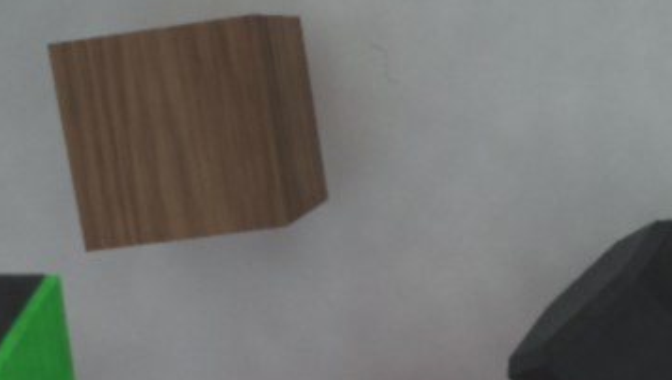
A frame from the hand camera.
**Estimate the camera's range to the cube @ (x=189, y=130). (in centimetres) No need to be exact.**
About 19 cm.

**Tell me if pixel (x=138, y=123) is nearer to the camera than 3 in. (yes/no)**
no

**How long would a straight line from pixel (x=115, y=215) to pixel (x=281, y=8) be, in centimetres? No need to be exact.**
My estimate is 5 cm.

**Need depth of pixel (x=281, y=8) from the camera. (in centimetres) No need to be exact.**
Maybe 22 cm.

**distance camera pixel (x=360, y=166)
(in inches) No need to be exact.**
Somewhere near 9 in.

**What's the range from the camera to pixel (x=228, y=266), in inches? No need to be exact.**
Its depth is about 9 in.

